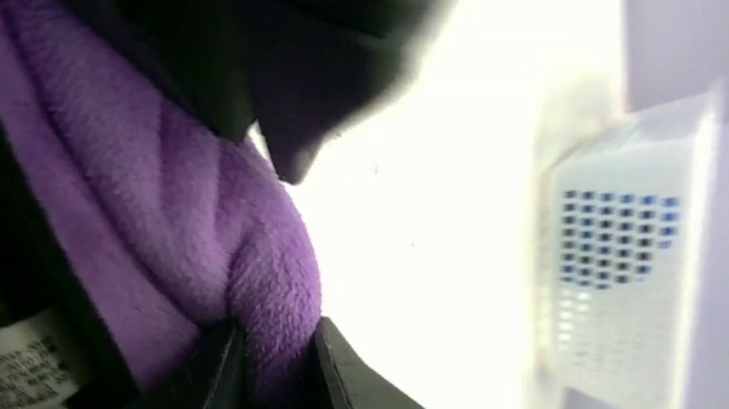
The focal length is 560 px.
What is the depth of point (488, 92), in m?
0.333
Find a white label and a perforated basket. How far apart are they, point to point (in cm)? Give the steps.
White label: at (17, 369), depth ≈ 11.1 cm
Perforated basket: at (626, 198), depth ≈ 40.3 cm
Gap across the image ≈ 30.8 cm
Depth gap = 40.3 − 11.1 = 29.2 cm
Straight-line distance = √(gap across the image² + depth gap²) = √(30.8² + 29.2²) = 42.4 cm
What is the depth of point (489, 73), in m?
0.332
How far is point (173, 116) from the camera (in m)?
0.113
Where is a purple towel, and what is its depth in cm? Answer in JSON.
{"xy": [182, 236], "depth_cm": 11.6}
